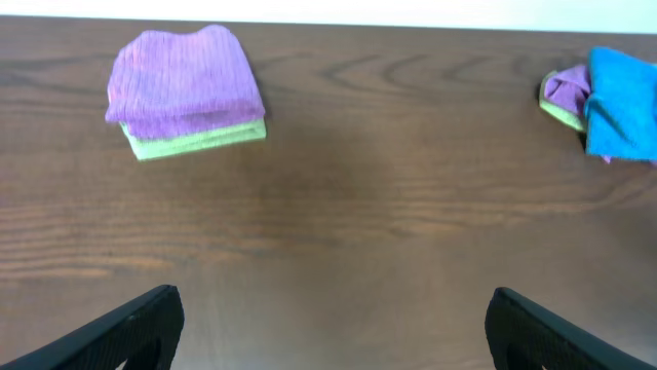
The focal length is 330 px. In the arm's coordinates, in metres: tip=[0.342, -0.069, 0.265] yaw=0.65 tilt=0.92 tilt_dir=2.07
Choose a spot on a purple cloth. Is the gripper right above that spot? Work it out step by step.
Purple cloth: at (181, 86)
Going straight down, the gripper lands at: (278, 333)
Error right in the picture: about -0.129 m
Error up in the picture: about 0.247 m
Picture right, in the arm's axes = (cos(yaw), sin(yaw)) = (cos(0.65), sin(0.65)) = (0.796, 0.605)
Picture up, in the arm's axes = (-sin(yaw), cos(yaw)) = (-0.605, 0.796)
Move = error right * picture right + error up * picture up = -0.129 * (0.796, 0.605) + 0.247 * (-0.605, 0.796) = (-0.252, 0.119) m
Target = tip + move = (0.342, -0.069) + (-0.252, 0.119) = (0.090, 0.050) m
Distance to move = sqrt((-0.252)^2 + 0.119^2) = 0.279 m
Lined up (within 0.02 m)? 0.279 >= 0.02, so no
